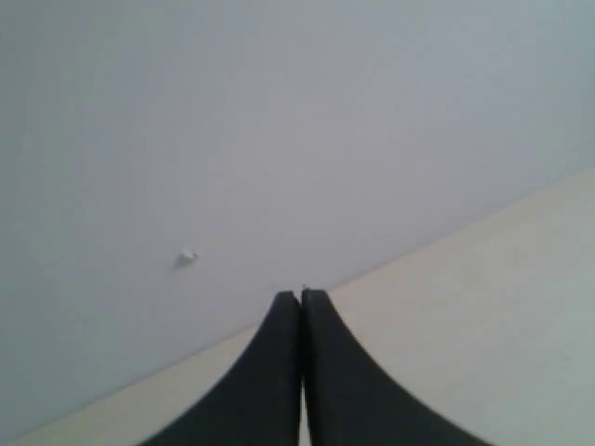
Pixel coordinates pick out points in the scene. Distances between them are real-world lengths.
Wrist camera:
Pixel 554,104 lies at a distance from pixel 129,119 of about 577 millimetres.
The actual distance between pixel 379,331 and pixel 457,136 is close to 270 millimetres.
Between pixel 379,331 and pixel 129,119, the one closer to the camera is pixel 129,119.
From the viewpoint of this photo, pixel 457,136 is 599 millimetres away.
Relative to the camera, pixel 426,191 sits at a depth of 615 millimetres.
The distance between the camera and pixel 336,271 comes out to 606 millimetres.
